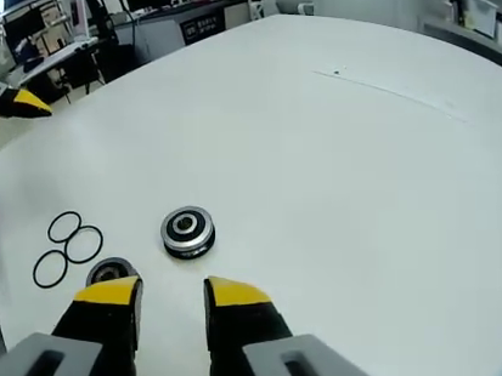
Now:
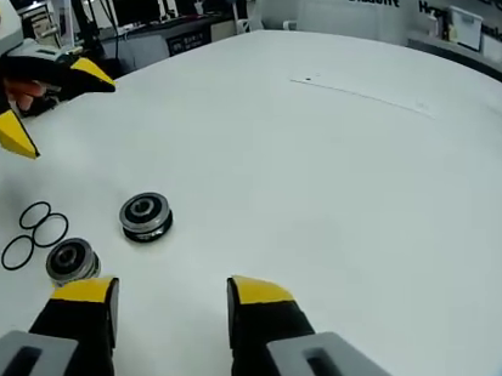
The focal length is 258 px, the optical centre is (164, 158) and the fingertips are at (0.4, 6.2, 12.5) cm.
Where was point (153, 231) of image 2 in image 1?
[197, 249]
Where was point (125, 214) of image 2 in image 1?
[167, 230]
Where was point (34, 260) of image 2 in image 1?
[70, 278]
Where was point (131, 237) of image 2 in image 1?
[174, 254]
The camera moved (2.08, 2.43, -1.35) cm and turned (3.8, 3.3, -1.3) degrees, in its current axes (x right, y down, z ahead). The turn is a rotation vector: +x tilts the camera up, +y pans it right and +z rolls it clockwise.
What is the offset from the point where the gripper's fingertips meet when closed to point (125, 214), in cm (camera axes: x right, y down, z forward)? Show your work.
In image 1: (167, 230)
Lens distortion: small
Without the rotation = (167, 230) rotated by (-3.8, -3.3, 1.3) degrees = (150, 249)
Disparity in y = 249 - 214 = 35 px
Pixels from centre = 249 - 158 = 91 px
Depth = (focal length * move down - pixels from centre * move ahead) / disparity = (258 * 2.43 - 91 * (-1.35)) / 35 = (626.94 - (-122.85)) / 35 = 749.79 / 35 = 21.4 cm
Right of the camera ~ -3.3 cm
Down from the camera ~ 4.8 cm
From the fingertips = (right, down, depth) - fingertips = (-3.3, 4.8, 21.4) - (0.4, 6.2, 12.5) = (-3.7, -1.4, 8.9) cm
Between the fingers? no
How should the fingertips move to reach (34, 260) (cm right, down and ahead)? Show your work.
In image 1: (70, 278)
Lens distortion: large, but it mostly cancels out here
Without the rotation = (70, 278) rotated by (-3.8, -3.3, 1.3) degrees = (46, 300)
Disparity in y = 300 - 260 = 40 px
Pixels from centre = 300 - 158 = 142 px
Depth = (focal length * move down - pixels from centre * move ahead) / disparity = (258 * 2.43 - 142 * (-1.35)) / 40 = (626.94 - (-191.7)) / 40 = 818.64 / 40 = 20.5 cm
Right of the camera ~ -12.1 cm
Down from the camera ~ 9.5 cm
From the fingertips = (right, down, depth) - fingertips = (-12.1, 9.5, 20.5) - (0.4, 6.2, 12.5) = (-12.5, 3.3, 8.0) cm
Between the fingers? no
